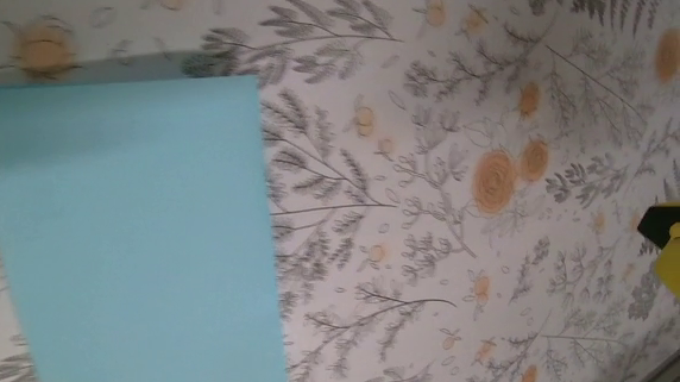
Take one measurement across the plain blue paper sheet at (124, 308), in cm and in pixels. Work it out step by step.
True size ≈ 10.3 cm
Opposite edges: (20, 319), (276, 293)
Size in pixels = sqrt((276 - 20)^2 + (319 - 293)^2) = 257 px
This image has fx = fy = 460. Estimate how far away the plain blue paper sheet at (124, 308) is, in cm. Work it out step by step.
Distance from the camera = focal length * true size / size in pixels = 460 * 10.3 / 257 = 18.4 cm
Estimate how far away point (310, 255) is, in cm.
22.2
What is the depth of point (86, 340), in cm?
17.6
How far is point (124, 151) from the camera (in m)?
0.170
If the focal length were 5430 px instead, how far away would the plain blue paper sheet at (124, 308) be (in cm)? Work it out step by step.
Distance from the camera = focal length * true size / size in pixels = 5430 * 10.3 / 257 = 217.6 cm
